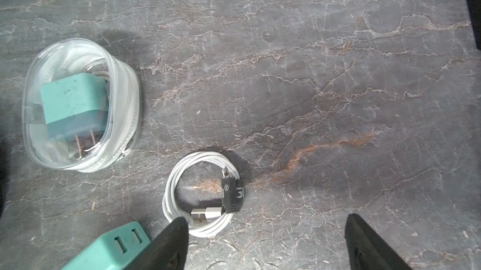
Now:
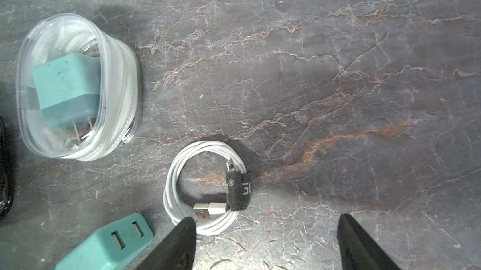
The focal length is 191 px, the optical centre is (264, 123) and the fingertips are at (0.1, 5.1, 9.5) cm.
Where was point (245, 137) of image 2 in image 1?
[238, 148]
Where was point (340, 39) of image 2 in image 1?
[317, 66]
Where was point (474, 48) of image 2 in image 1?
[417, 76]
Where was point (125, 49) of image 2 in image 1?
[129, 70]
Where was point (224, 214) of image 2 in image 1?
[219, 217]
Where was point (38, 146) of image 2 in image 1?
[42, 159]
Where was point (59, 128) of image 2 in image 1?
[63, 141]
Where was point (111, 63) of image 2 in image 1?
[119, 82]
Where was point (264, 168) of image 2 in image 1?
[255, 174]
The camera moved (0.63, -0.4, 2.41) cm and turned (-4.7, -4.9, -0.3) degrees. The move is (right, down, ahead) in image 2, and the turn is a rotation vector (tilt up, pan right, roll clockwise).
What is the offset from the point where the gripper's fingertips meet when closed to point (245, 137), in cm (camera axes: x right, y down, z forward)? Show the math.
Match in image 1: (238, 148)
Lens distortion: small, but non-square pixels can throw off triangulation
Depth ~ 15.6 cm
Right of the camera = (x - centre x) * depth / focal length = (245 - 264) * 15.6 / 191 = -1.6 cm
Down from the camera = (y - centre y) * depth / focal length = (137 - 123) * 15.6 / 191 = 1.1 cm
From the fingertips = (right, down, depth) - fingertips = (-1.6, 1.1, 15.6) - (0.1, 5.1, 9.5) = (-1.7, -4.0, 6.1) cm
Would closing now pinch that exact spot? no
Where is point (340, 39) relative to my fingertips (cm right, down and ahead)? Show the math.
Match in image 1: (317, 66)
Lens distortion: small
With the camera's turn undone = (317, 66) rotated by (4.7, 4.9, 0.3) degrees = (337, 47)
Parallax in y = 47 - 39 = 8 px, too small to triangulate
Depth ~ 15.5 cm
Right of the camera ~ 6.2 cm
Down from the camera ~ -6.3 cm
From the fingertips = (right, down, depth) - fingertips = (6.2, -6.3, 15.5) - (0.1, 5.1, 9.5) = (6.1, -11.4, 6.0) cm
Would closing now pinch that exact spot? no
